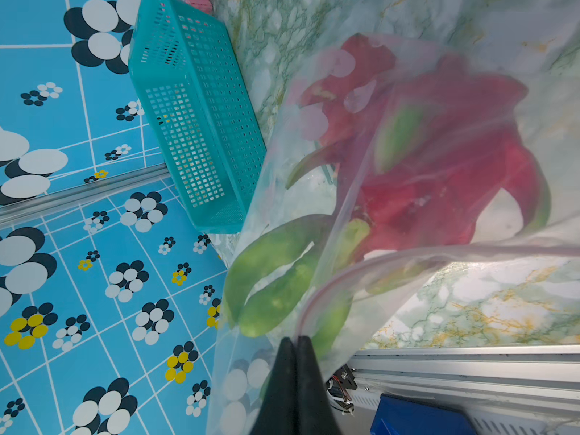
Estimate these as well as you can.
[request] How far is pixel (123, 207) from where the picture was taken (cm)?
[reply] The z-distance from the camera to pixel (123, 207) is 78.6 cm.
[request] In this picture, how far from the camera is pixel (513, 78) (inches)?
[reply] In this image, the depth of pixel (513, 78) is roughly 7.7 in.
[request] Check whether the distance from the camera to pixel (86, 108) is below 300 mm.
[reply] No
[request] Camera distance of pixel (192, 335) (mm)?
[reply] Pixel (192, 335) is at a depth of 764 mm.
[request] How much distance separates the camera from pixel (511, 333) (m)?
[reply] From the viewpoint of this photo, pixel (511, 333) is 0.266 m away.
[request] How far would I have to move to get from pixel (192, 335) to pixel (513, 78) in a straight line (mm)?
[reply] In the real scene, pixel (192, 335) and pixel (513, 78) are separated by 872 mm, point to point.
